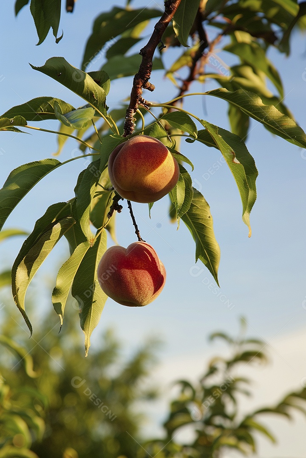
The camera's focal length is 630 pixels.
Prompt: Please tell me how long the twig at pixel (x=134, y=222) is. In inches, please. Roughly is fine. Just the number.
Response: 2

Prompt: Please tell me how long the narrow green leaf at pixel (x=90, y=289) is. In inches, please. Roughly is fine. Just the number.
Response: 5

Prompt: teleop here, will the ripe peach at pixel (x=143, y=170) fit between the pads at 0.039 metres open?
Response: No

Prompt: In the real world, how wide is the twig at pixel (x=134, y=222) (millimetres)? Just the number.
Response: 3

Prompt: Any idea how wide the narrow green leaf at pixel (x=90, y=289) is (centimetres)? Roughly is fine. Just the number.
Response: 4

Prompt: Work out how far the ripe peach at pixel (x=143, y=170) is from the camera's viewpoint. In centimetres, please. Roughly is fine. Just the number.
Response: 56

